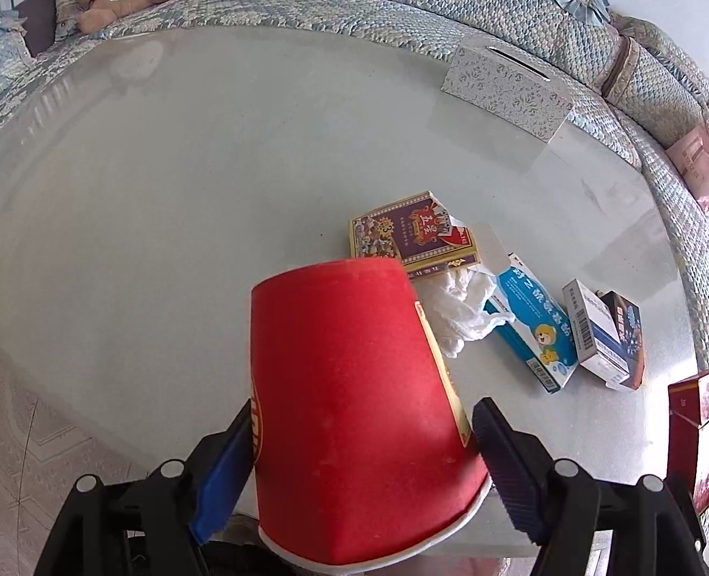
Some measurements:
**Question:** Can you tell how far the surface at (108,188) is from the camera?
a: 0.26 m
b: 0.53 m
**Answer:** a

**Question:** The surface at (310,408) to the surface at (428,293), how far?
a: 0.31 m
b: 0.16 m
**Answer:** b

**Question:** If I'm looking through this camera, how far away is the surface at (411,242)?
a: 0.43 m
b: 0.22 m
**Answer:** b

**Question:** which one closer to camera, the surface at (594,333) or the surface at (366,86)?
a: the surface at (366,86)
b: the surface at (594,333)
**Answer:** b

